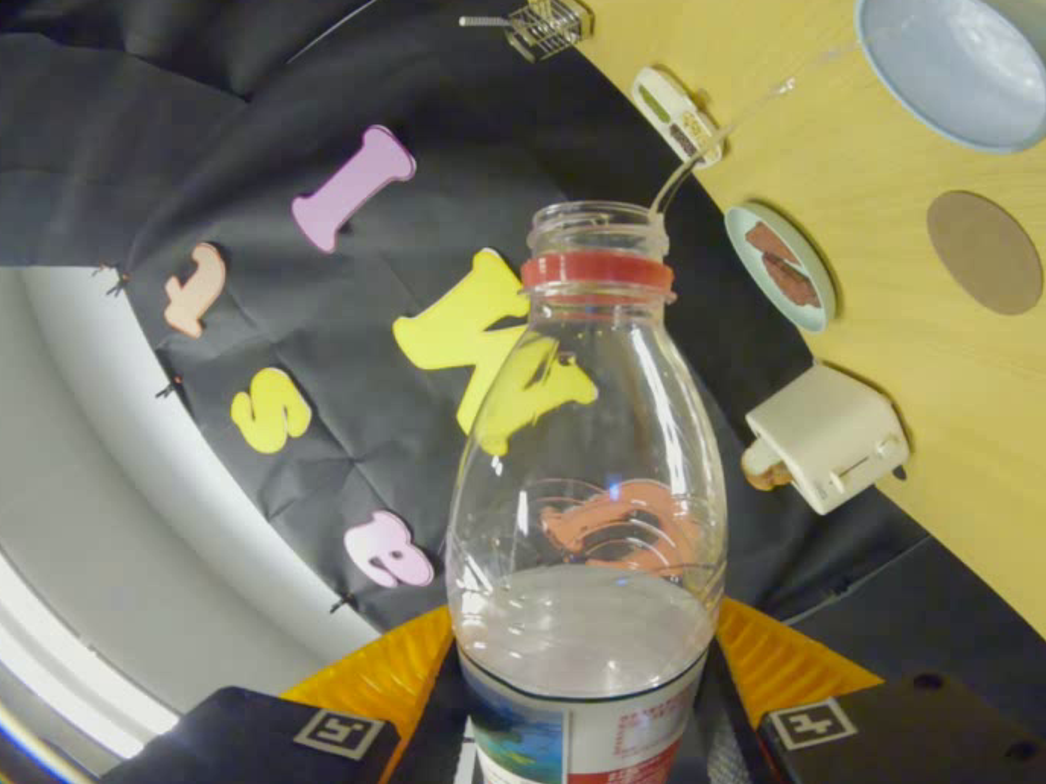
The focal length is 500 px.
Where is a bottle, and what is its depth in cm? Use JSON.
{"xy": [584, 526], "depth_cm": 8.7}
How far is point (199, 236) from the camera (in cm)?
92.4
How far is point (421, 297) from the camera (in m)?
0.882
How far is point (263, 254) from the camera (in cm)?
91.4
